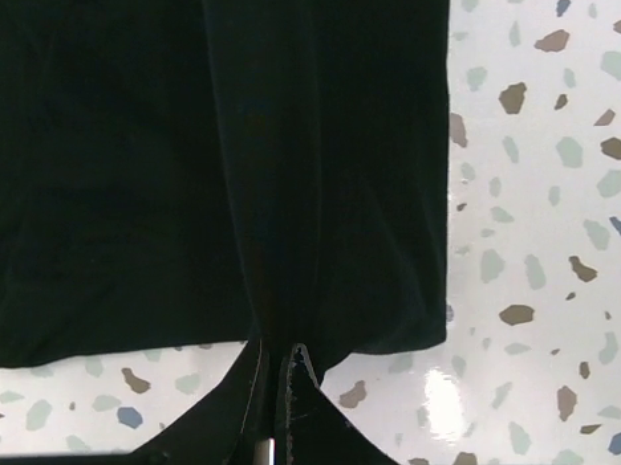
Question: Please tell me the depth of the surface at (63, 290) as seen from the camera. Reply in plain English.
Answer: It's about 29.8 cm away.

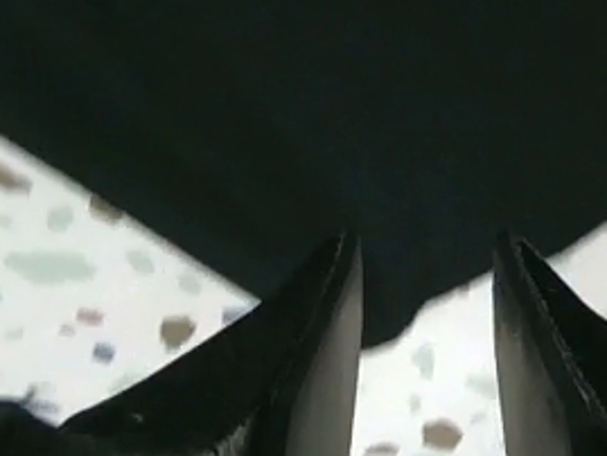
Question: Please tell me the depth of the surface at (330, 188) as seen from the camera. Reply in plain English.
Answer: It's about 24.7 cm away.

